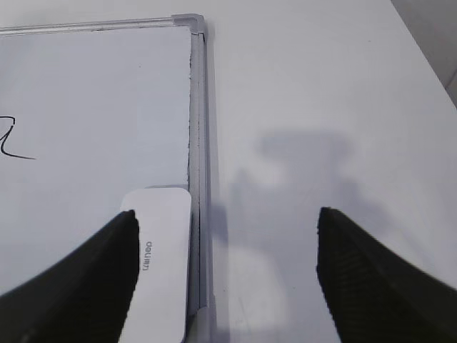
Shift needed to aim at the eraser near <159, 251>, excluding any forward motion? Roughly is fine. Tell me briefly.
5 centimetres left and 10 centimetres down.
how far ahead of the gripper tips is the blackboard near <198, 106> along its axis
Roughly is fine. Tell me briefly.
30 centimetres forward.
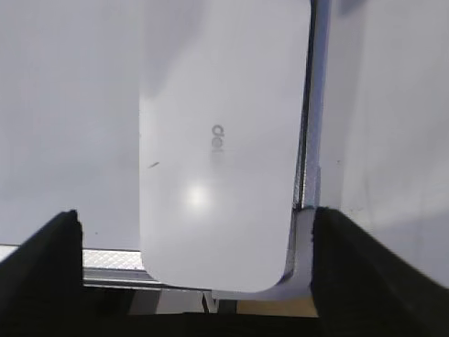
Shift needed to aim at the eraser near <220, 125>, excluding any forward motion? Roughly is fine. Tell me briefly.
1 centimetre right and 1 centimetre up.
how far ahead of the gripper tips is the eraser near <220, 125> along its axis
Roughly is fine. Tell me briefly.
6 centimetres forward.
